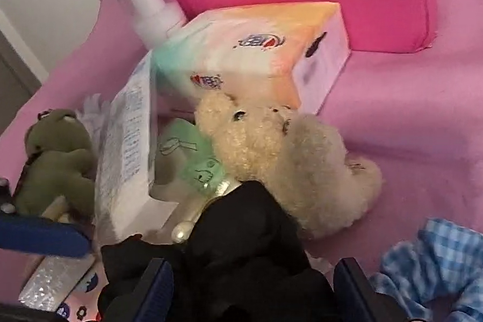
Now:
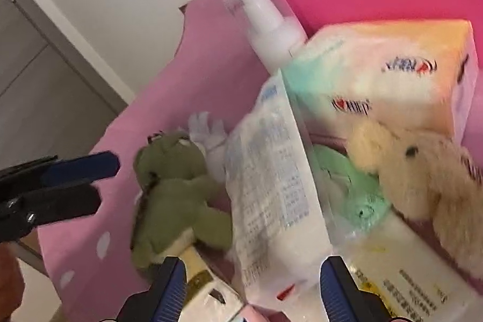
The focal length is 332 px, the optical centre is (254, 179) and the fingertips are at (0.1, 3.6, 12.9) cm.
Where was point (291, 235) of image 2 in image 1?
[124, 191]
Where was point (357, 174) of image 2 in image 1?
[202, 142]
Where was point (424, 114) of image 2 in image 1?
[266, 84]
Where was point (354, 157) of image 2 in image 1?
[200, 126]
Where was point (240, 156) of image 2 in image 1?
[106, 128]
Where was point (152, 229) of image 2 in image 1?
[28, 195]
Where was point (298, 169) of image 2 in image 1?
[140, 134]
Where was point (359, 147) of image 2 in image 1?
[203, 116]
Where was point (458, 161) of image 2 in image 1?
[275, 120]
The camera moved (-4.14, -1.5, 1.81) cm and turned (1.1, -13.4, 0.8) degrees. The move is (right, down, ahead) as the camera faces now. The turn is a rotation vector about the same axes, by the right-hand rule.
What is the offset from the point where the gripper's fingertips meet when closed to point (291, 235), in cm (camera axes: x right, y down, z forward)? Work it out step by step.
Same point in image 1: (124, 191)
Lens distortion: too large to triangulate
Depth: about 14.2 cm
Right of the camera = (x - centre x) * depth / focal length = (291 - 254) * 14.2 / 332 = 1.6 cm
Down from the camera = (y - centre y) * depth / focal length = (235 - 179) * 14.2 / 332 = 2.4 cm
Offset = (right, down, depth) - fingertips = (1.6, 2.4, 14.2) - (0.1, 3.6, 12.9) = (1.5, -1.2, 1.3) cm
Is that point where the fingertips would close? no
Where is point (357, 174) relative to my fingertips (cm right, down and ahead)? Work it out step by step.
Same point in image 1: (202, 142)
Lens distortion: small
Corrected for the turn = (202, 142) rotated by (-1.1, 13.4, -0.8) degrees = (280, 149)
Disparity in x = 280 - 357 = -77 px
Pixels from centre = 280 - 254 = 26 px
Depth = (focal length * move right - pixels from centre * move ahead) / disparity = (332 * (-4.14) - 26 * 1.81) / (-77) = (-1374.48 - 47.06) / (-77) = -1421.54 / (-77) = 18.5 cm
Right of the camera: about 5.9 cm
Down from the camera: about -0.3 cm
Offset = (right, down, depth) - fingertips = (5.9, -0.3, 18.5) - (0.1, 3.6, 12.9) = (5.8, -3.9, 5.6) cm
Is that point where the fingertips would close? no
